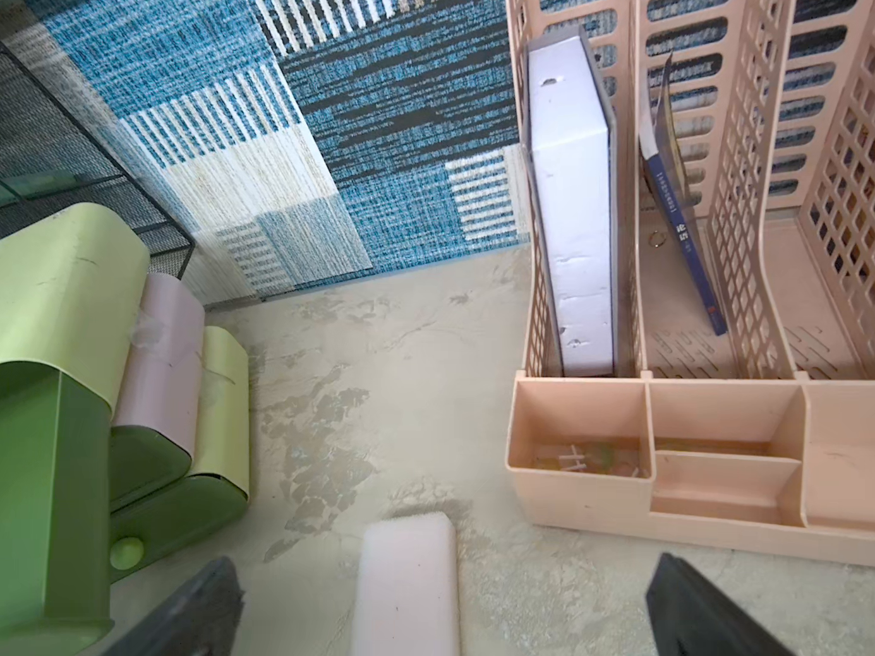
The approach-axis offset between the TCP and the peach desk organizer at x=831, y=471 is 14.6 cm.
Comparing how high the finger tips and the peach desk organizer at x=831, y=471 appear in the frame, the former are lower.
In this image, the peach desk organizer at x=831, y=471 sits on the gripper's right.
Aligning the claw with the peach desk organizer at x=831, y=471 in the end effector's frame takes 23.9 cm to the right and 9.5 cm down.
